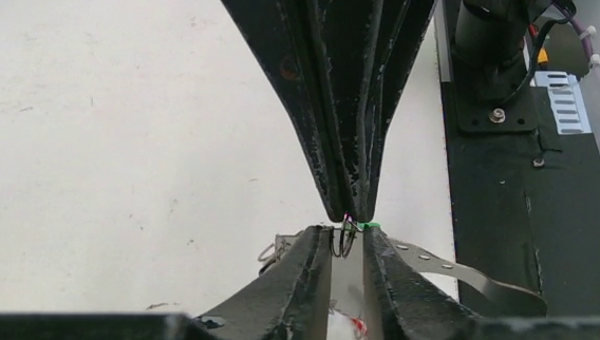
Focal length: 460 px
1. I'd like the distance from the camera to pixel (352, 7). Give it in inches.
4 in
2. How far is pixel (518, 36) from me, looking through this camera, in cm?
38 cm
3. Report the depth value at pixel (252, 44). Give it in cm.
11 cm
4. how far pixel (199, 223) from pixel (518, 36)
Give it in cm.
31 cm
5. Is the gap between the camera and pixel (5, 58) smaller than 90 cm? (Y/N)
Y
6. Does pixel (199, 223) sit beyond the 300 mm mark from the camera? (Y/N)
Y
